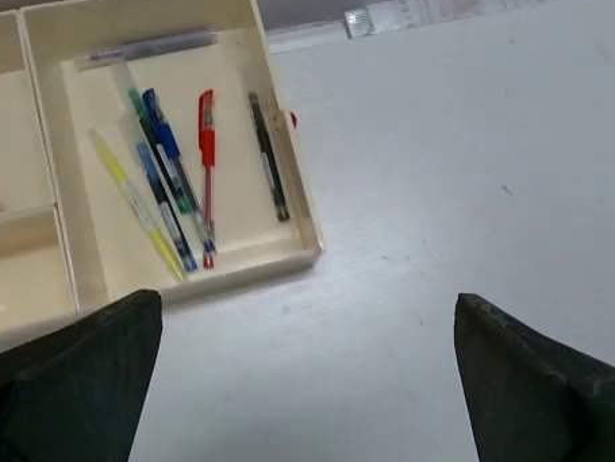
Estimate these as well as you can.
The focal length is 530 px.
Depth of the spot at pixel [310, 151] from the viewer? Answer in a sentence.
Its depth is about 0.454 metres.

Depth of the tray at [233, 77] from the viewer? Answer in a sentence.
Its depth is about 0.461 metres.

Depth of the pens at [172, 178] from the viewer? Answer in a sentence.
Its depth is about 0.433 metres.

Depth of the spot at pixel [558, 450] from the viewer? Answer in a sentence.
Its depth is about 0.080 metres.

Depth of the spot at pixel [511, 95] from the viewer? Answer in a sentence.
Its depth is about 0.479 metres.

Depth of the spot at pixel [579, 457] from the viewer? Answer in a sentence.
Its depth is about 0.073 metres.

